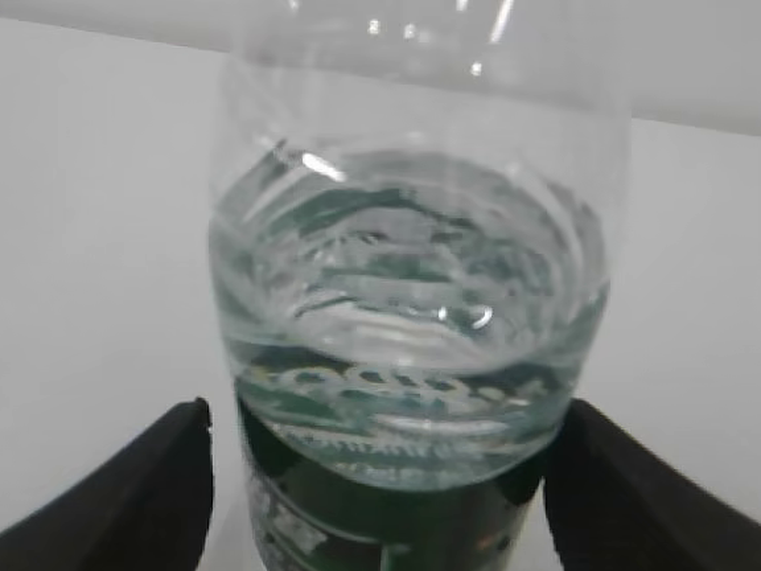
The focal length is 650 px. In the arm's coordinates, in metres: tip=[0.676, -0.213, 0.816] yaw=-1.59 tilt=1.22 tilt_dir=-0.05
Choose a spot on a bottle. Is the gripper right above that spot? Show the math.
Bottle: at (420, 161)
Spot straight below the gripper: (353, 564)
Gap right in the picture ≈ 0.032 m
Gap up in the picture ≈ 0.202 m
Picture right, in the arm's axes = (cos(yaw), sin(yaw)) = (cos(-1.59), sin(-1.59)) = (-0.019, -1.000)
Picture up, in the arm's axes = (-sin(yaw), cos(yaw)) = (1.000, -0.019)
Move = gap right · picture right + gap up · picture up = 0.032 · (-0.019, -1.000) + 0.202 · (1.000, -0.019) = (0.201, -0.036) m
Target = tip + move = (0.676, -0.213) + (0.201, -0.036) = (0.877, -0.249) m
Length of the move = √(0.201² + (-0.036)²) = 0.204 m
Lined up (within 0.02 m)? 0.204 ≥ 0.02, so no
